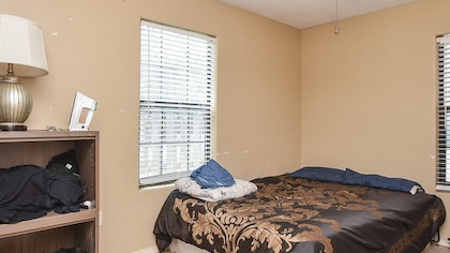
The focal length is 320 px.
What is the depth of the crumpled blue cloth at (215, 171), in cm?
275.4
